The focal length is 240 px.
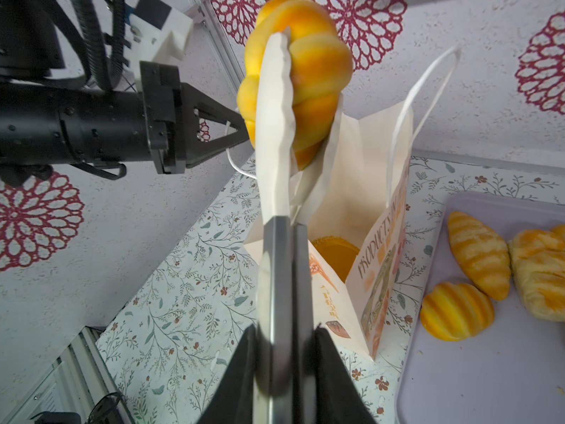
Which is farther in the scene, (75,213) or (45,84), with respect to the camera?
(75,213)

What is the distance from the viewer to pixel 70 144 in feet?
0.58

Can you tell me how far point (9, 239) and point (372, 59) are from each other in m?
0.80

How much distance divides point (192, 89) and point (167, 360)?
0.48 metres

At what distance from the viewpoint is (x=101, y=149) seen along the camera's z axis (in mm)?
188

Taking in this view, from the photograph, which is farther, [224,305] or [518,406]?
[224,305]

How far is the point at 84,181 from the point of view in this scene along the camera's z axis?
0.54 meters

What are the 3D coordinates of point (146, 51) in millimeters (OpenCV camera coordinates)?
(-124, -138, 217)

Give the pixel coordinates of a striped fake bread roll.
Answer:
[303, 73]

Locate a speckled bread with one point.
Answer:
[335,249]

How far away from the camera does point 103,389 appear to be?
0.49 meters

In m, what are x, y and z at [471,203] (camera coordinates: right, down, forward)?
(0.346, -0.015, 0.426)

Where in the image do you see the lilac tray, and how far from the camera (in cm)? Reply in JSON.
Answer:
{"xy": [482, 367], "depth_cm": 30.5}

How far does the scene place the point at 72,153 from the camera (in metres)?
0.18

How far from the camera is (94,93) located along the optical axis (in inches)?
7.24

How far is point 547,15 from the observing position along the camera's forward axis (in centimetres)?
31.5

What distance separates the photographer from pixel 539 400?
0.893 feet

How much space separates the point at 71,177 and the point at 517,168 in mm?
902

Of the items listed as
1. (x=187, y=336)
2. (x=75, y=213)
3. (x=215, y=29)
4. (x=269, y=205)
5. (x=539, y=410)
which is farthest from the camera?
(x=215, y=29)

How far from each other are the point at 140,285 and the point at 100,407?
0.28 metres
